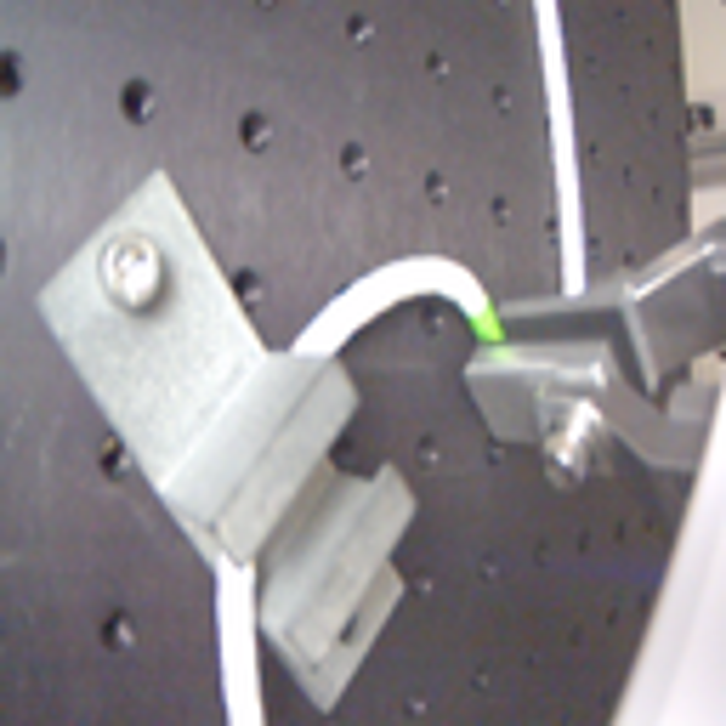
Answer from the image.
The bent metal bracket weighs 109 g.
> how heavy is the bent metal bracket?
109 g
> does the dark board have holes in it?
Yes, lots of them.
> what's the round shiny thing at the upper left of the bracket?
It's a screw head.
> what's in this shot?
A bent metal bracket screwed to a dark perforated board, with white cable around it and a gripper at the right.
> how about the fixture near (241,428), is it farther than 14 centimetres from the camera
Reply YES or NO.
NO
